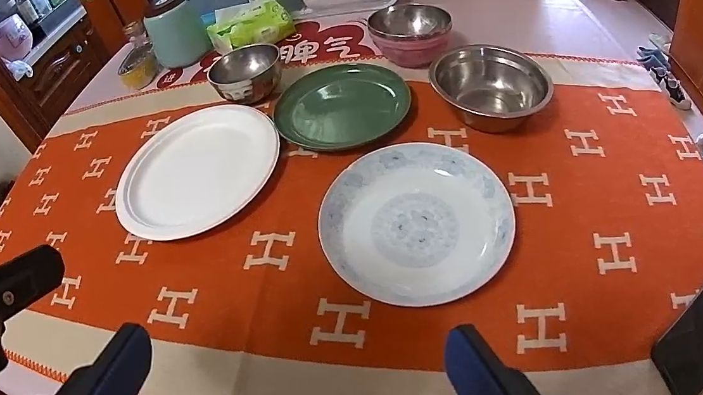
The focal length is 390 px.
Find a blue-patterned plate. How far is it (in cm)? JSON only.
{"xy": [416, 223], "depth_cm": 35.1}
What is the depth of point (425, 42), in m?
0.449
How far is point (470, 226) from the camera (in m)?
0.331
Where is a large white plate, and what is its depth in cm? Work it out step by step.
Location: (199, 170)
Opposite edges: (121, 225), (271, 121)
Size in pixels = sqrt((271 - 121)^2 + (225 - 121)^2) = 183 px
Physical size ≈ 22.7 cm
Distance from the camera = focal length * physical size / size in pixels = 390 * 22.7 / 183 = 48.4 cm
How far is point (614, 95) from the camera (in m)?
0.384
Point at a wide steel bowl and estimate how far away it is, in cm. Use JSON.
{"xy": [489, 88], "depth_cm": 43.2}
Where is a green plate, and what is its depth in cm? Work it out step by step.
Location: (342, 106)
Opposite edges: (275, 124), (409, 90)
Size in pixels = sqrt((409 - 275)^2 + (124 - 90)^2) = 138 px
Physical size ≈ 17.5 cm
Distance from the camera = focal length * physical size / size in pixels = 390 * 17.5 / 138 = 49.5 cm
